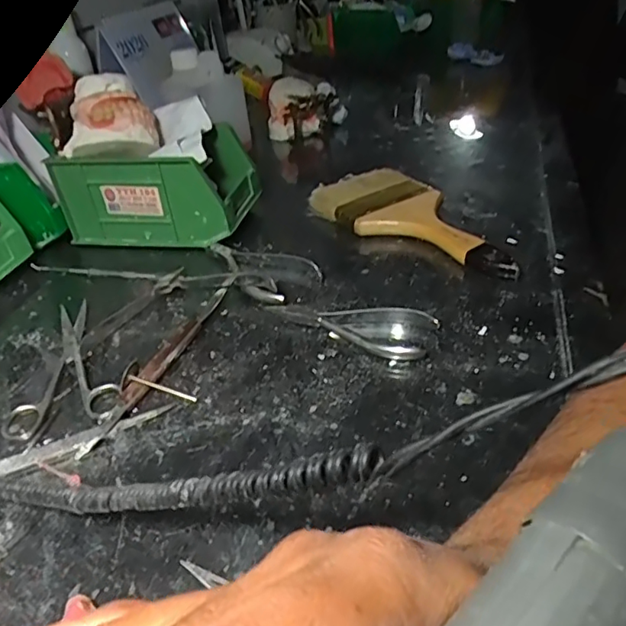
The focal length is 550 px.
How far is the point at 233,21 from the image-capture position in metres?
1.190

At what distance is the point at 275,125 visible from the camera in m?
0.765

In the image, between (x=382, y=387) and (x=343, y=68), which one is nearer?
(x=382, y=387)

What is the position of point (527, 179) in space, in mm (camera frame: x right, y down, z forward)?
(230, -143, 592)

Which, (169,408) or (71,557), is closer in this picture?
(71,557)

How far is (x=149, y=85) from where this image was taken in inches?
31.92

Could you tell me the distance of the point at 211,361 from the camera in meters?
0.377

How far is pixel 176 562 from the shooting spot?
10.12 inches

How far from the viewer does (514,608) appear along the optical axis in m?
0.099

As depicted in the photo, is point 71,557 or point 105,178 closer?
point 71,557

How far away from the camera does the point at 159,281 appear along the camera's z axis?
1.510ft

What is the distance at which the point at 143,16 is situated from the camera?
844 millimetres

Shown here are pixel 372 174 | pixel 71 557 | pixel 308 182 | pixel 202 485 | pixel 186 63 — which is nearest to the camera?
pixel 202 485

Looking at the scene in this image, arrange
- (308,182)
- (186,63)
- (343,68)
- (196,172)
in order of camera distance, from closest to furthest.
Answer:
(196,172) < (186,63) < (308,182) < (343,68)

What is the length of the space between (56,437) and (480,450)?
24.4 centimetres

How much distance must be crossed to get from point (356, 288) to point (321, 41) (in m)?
1.090

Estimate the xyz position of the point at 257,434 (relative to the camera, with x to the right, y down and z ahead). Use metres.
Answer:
(-0.032, 0.070, 0.319)

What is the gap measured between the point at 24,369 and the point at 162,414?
0.125 m

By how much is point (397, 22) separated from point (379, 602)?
4.349 ft

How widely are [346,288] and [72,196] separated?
10.99 inches

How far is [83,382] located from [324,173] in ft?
1.699

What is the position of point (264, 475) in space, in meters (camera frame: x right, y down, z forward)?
(-0.017, 0.059, 0.200)

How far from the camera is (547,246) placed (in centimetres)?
46.8
